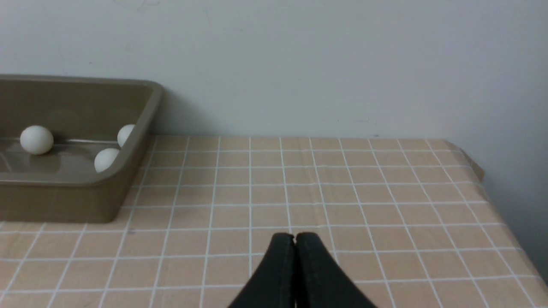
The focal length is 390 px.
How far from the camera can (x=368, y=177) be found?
554 millimetres

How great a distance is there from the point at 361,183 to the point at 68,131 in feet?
1.44

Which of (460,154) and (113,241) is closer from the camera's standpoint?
(113,241)

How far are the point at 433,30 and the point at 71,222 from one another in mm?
524

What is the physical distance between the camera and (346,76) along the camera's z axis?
1.890 feet

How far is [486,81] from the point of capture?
1.920 ft

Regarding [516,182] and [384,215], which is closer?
[384,215]

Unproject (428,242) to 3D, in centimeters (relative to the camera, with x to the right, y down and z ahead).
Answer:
(17.3, 9.6, 46.0)

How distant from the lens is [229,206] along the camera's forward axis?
495 mm

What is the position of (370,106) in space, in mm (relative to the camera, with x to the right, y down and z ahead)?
(138, -86, 607)

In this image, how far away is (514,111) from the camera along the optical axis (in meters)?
0.62

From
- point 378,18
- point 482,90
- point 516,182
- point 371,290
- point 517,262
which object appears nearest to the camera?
point 371,290

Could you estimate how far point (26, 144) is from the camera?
20.99 inches

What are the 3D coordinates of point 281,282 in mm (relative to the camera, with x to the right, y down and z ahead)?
(0, 27, 85)

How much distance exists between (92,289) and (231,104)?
12.62 inches

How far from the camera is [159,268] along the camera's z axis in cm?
41.5

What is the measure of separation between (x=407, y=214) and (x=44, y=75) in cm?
54.2

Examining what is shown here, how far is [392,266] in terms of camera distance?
428 mm

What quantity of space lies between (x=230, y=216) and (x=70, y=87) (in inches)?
11.82

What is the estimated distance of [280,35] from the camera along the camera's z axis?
1.760 ft

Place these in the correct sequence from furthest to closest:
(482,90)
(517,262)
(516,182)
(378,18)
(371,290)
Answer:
(516,182) → (482,90) → (378,18) → (517,262) → (371,290)

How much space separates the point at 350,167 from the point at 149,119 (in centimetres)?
28.7
